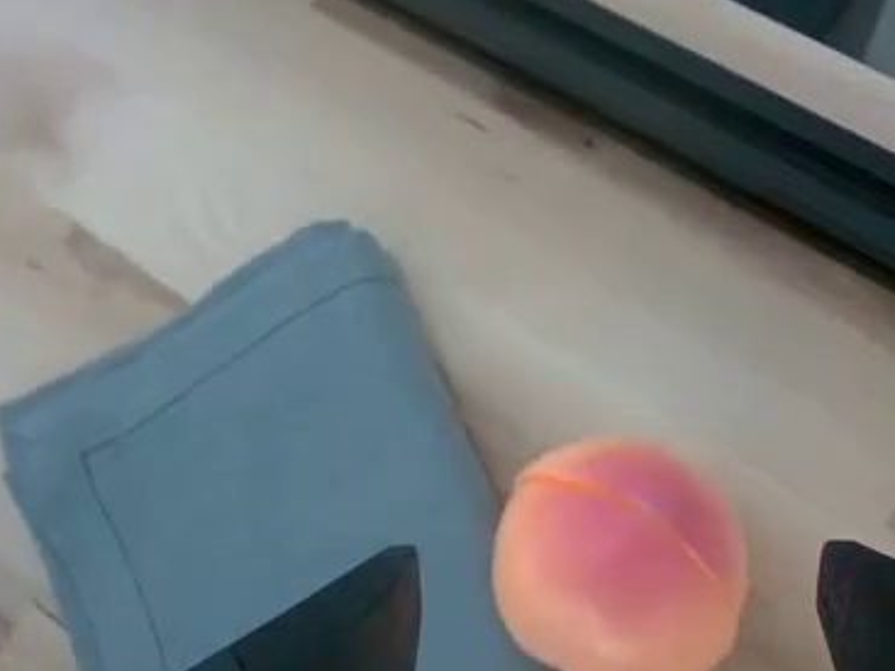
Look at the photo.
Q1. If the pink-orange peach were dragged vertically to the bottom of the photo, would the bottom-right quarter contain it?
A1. yes

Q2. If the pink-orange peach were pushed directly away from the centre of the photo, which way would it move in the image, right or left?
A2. right

